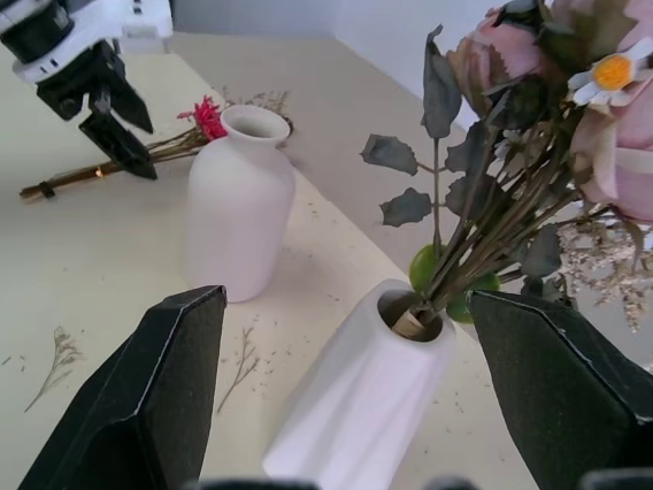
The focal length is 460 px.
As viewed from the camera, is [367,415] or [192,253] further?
[192,253]

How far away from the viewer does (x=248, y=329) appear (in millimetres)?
348

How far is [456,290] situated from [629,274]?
0.195 feet

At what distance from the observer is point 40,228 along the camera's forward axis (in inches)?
14.13

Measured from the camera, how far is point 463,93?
170 millimetres

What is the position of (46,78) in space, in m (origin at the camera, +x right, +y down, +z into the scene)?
(-0.209, -0.124, 0.334)

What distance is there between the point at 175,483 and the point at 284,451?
19.6cm

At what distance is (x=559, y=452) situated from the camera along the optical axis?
72 millimetres

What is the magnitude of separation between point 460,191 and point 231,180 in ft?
0.513

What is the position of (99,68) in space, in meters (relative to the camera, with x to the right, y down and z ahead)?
(-0.177, -0.137, 0.349)

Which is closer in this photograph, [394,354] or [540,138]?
[540,138]

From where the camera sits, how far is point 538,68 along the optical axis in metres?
0.145

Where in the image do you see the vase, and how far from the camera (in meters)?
(359, 400), 0.206 meters

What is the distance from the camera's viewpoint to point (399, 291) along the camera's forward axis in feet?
0.695

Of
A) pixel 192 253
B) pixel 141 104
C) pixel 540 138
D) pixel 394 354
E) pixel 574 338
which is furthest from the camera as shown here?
pixel 141 104

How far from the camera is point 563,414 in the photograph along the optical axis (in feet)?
0.232

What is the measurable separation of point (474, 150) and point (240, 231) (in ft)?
0.582

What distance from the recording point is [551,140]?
0.149m
